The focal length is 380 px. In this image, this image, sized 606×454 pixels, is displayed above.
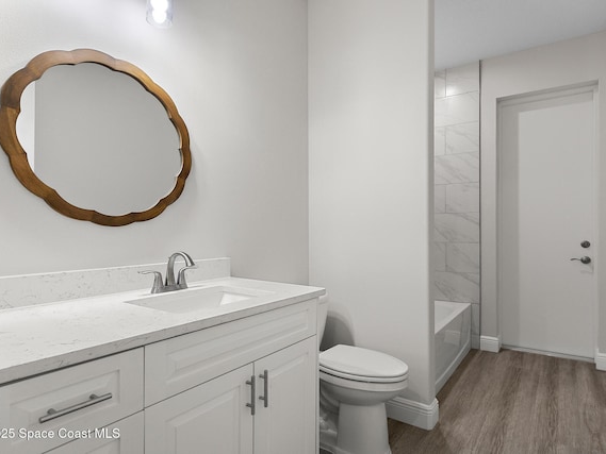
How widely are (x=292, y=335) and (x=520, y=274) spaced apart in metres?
2.83

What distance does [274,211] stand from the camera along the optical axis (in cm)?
234

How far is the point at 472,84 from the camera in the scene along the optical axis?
3.50 metres

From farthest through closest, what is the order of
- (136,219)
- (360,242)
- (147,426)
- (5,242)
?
(360,242) → (136,219) → (5,242) → (147,426)

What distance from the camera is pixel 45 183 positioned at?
1.38 metres

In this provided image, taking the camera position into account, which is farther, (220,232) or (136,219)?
(220,232)

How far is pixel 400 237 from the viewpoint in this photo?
2.21 metres

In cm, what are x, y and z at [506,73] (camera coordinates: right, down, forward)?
(184, -139, 335)

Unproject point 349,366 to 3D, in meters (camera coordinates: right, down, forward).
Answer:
(0.24, 0.71, 1.91)

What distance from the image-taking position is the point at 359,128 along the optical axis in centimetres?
238

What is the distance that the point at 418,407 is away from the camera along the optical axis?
2.16 metres

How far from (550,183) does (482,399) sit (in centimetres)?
198

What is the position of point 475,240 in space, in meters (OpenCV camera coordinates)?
(1.62, 0.13, 3.48)

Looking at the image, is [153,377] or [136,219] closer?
[153,377]

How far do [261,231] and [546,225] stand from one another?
2622 mm

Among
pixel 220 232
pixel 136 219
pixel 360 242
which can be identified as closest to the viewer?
pixel 136 219

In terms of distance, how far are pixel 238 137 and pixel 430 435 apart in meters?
1.97

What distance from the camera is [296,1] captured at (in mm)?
2509

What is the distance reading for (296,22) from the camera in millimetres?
2518

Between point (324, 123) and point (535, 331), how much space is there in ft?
8.83

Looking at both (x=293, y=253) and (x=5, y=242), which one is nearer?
(x=5, y=242)

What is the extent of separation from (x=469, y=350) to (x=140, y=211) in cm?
310

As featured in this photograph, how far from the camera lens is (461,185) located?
3568 mm
